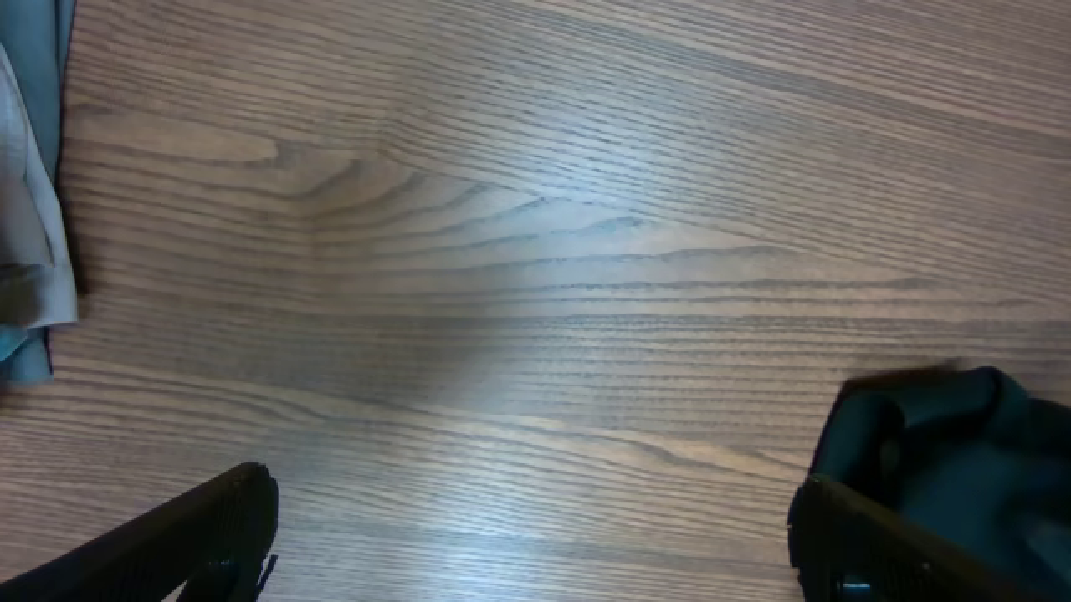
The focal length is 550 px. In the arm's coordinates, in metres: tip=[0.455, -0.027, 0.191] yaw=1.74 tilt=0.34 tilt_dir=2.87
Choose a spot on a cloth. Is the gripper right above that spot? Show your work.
Cloth: at (942, 442)
Where the gripper would land: (480, 311)
Offset right in the picture ≈ 0.256 m
Offset up in the picture ≈ -0.070 m
Picture right, in the arm's axes = (cos(yaw), sin(yaw)) = (cos(1.74), sin(1.74)) = (-0.168, 0.986)
Picture up, in the arm's axes = (-sin(yaw), cos(yaw)) = (-0.986, -0.168)
Move = offset right × picture right + offset up × picture up = 0.256 × (-0.168, 0.986) + (-0.070) × (-0.986, -0.168) = (0.026, 0.264) m
Goal = tip + move = (0.455, -0.027) + (0.026, 0.264) = (0.481, 0.237) m
Distance to move = √(0.026² + 0.264²) = 0.265 m
Lined up (within 0.02 m)? 0.265 ≥ 0.02, so no
